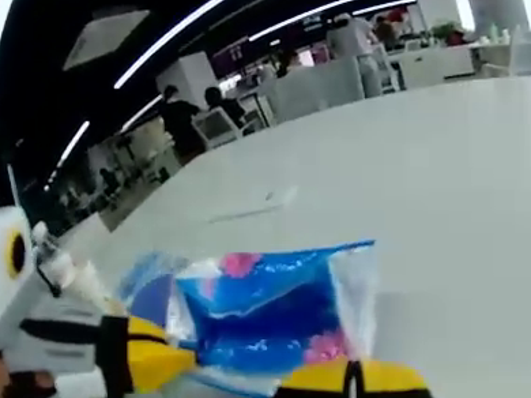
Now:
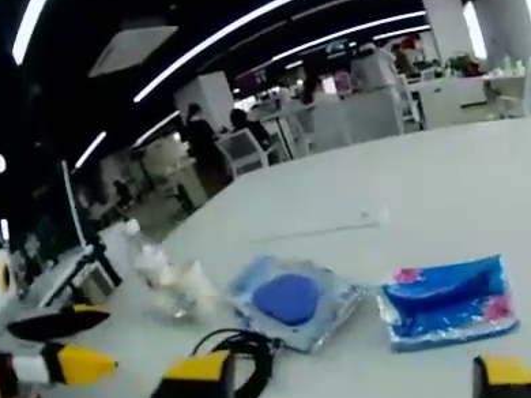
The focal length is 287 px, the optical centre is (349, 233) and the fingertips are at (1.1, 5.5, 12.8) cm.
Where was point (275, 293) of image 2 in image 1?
[151, 296]
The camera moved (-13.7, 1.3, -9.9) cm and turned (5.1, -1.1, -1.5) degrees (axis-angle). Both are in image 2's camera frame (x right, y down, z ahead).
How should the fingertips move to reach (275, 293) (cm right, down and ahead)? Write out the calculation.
Same point in image 1: (151, 296)
Lens distortion: too large to triangulate
Depth: about 37.0 cm
Right of the camera: about -9.9 cm
Down from the camera: about 8.0 cm
From the fingertips = (right, down, depth) - fingertips = (-9.9, 8.0, 37.0) - (1.1, 5.5, 12.8) = (-11.0, 2.5, 24.2) cm
Between the fingers? no
